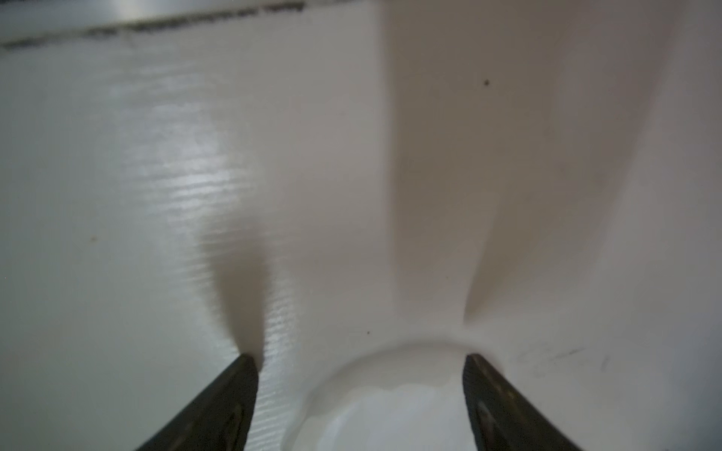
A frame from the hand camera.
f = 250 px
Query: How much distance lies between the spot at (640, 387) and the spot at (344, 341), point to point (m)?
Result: 0.207 meters.
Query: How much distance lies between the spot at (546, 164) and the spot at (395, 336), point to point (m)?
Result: 0.082 meters.
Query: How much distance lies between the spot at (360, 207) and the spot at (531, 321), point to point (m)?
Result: 0.101 meters.
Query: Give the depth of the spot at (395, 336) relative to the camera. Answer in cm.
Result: 10.6 centimeters.
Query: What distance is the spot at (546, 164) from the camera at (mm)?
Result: 85 millimeters.
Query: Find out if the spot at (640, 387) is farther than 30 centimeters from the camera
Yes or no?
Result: No.
